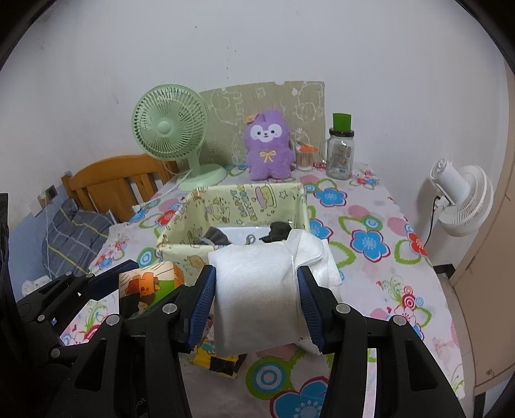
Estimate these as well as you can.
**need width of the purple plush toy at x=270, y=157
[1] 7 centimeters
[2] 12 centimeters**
2

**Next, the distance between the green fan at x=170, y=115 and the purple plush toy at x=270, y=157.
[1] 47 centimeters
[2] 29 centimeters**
2

